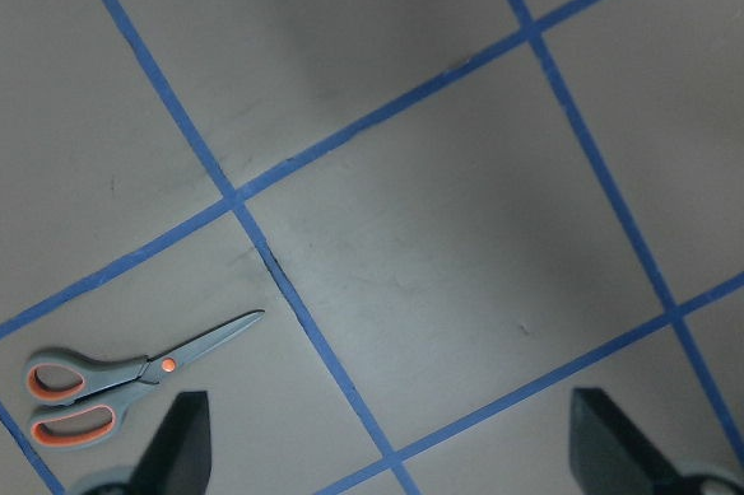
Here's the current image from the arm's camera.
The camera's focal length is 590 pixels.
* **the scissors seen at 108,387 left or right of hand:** Left
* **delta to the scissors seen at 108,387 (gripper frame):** Left by 18.8 cm, down by 12.1 cm, forward by 27.7 cm
